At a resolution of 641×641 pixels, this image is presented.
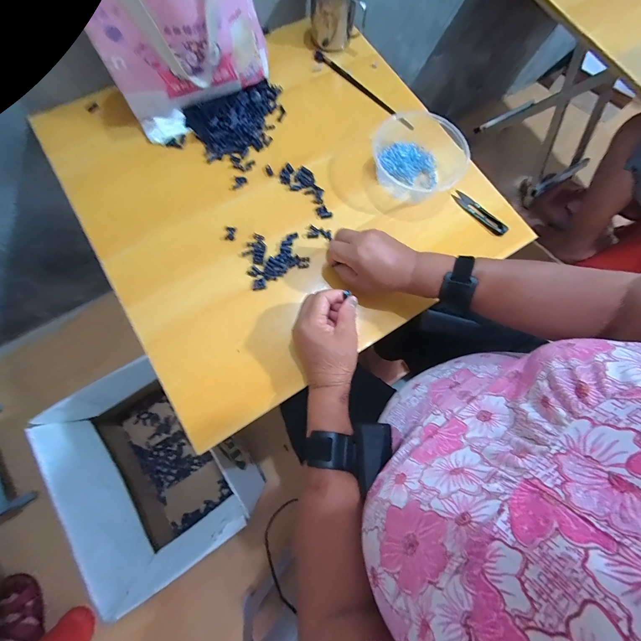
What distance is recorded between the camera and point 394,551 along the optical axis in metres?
0.20

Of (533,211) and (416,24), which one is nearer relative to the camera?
(416,24)

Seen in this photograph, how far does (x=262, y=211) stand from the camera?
447mm

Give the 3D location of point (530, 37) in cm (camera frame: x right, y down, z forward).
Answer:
(65.7, -88.7, 89.9)

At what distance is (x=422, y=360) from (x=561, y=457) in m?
0.32

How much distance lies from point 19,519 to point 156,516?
0.39 meters

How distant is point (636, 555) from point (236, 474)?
599 millimetres

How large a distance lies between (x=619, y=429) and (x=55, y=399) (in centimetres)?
132.7

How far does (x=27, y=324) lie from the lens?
856 mm

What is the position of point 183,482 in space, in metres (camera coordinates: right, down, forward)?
(-0.369, 0.436, 0.774)

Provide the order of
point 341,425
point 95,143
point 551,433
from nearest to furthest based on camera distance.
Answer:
point 551,433
point 341,425
point 95,143

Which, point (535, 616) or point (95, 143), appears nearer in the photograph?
point (535, 616)

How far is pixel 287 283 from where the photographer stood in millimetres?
419

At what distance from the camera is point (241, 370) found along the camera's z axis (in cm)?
38.5

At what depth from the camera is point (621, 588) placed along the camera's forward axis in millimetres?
126

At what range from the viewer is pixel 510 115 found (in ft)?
3.58

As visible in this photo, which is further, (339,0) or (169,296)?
(339,0)

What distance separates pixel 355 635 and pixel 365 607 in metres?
0.02

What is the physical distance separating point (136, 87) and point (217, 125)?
114 mm

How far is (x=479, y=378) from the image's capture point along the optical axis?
1.012 ft

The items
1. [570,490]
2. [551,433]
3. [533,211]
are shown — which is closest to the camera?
[570,490]

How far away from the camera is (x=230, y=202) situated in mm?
447

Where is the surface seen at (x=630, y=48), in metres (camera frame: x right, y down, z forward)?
(0.667, -0.585, 0.617)
